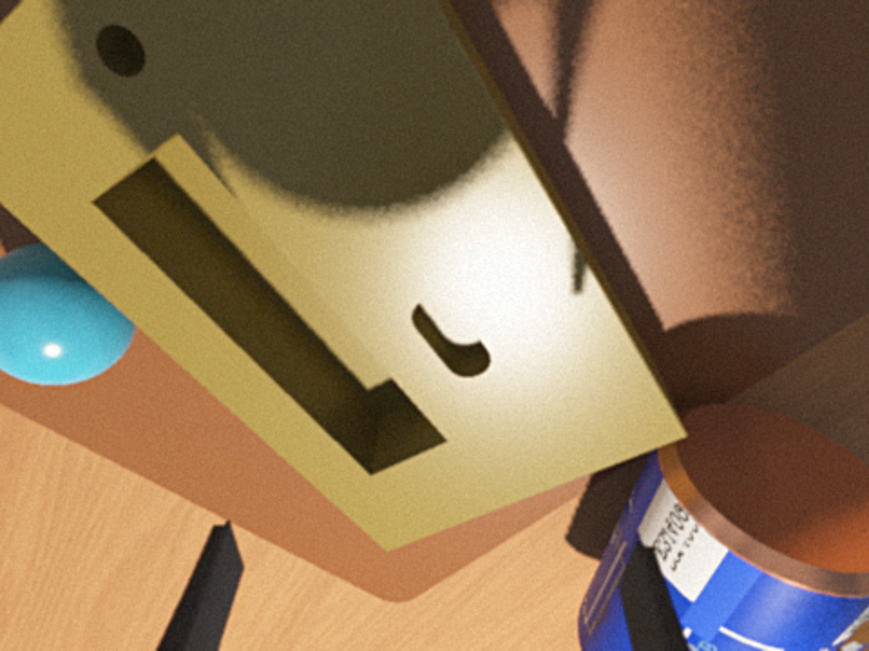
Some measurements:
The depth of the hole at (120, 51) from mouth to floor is 1.3 cm.
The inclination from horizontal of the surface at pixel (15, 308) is 37 deg.
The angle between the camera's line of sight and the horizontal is 56 deg.
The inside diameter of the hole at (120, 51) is 1.0 cm.
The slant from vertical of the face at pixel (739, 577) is 54 deg.
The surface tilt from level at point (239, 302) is 90 deg.
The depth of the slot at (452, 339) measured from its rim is 1.0 cm.
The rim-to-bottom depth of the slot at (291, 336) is 2.8 cm.
